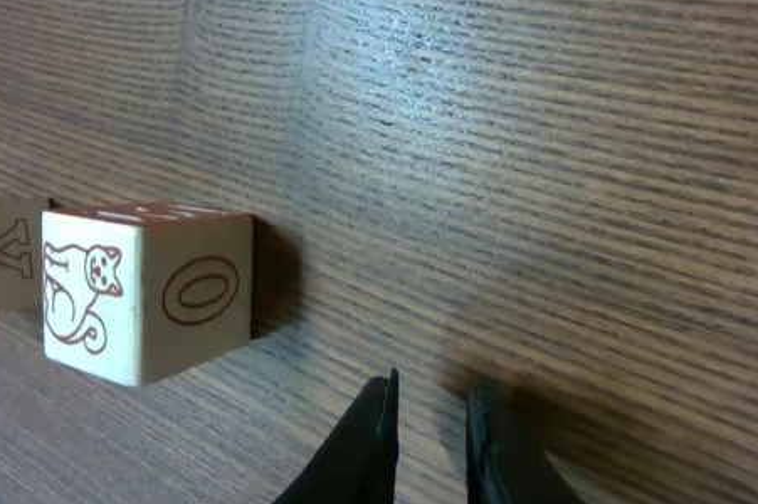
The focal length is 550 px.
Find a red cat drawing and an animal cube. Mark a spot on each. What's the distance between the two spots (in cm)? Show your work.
Red cat drawing: at (79, 266), depth ~ 10.4 cm
Animal cube: at (143, 261), depth ~ 9.8 cm
Offset across the image ~ 1.6 cm
Depth offset = 10.4 - 9.8 = 0.6 cm
Distance = sqrt(offset across the image**2 + depth offset**2) = sqrt(1.6**2 + 0.6**2) = 1.7 cm
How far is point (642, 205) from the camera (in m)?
0.088
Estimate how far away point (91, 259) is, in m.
0.102
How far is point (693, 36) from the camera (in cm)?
8.4
